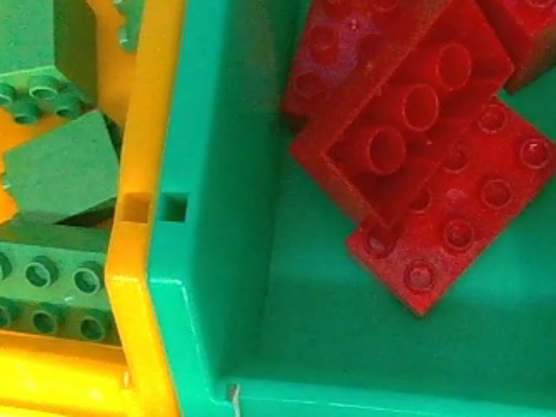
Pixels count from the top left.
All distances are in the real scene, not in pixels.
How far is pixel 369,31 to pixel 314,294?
8.4 centimeters
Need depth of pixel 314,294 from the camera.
21.6 centimeters
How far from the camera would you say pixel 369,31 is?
21.2 centimeters
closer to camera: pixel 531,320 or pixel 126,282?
pixel 126,282
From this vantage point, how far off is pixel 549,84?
21.9 centimeters
